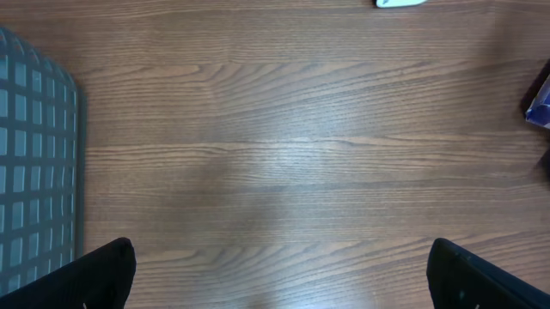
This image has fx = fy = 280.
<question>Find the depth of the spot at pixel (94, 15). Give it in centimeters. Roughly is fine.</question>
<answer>approx. 43 centimeters</answer>
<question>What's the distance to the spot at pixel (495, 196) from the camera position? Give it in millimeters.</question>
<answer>approx. 448 millimeters</answer>
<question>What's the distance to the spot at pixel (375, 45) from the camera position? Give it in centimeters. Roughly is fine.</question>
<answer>approx. 45 centimeters</answer>
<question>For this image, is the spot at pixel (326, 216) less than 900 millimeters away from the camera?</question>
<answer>yes</answer>
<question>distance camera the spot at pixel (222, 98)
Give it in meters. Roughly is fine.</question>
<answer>approx. 0.44 meters</answer>
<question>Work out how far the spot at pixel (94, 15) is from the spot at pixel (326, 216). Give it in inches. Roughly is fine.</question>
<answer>approx. 19 inches</answer>
